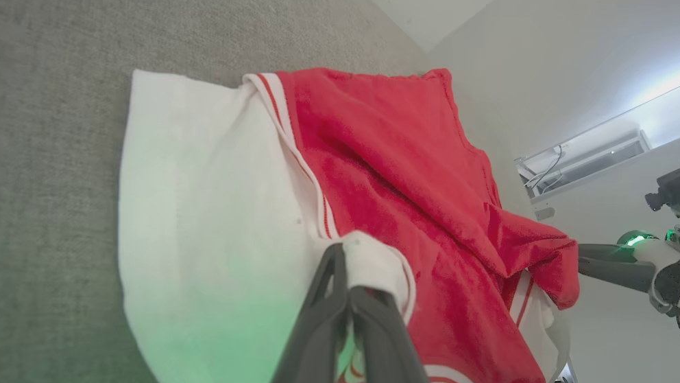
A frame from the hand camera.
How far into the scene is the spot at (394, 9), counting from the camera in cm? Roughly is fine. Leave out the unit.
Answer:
65
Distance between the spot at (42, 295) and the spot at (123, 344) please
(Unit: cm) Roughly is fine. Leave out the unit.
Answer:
3
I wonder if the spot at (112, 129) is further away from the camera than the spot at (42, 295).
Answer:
yep
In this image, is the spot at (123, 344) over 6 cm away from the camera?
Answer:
yep
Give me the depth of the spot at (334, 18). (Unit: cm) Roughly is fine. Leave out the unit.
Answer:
29
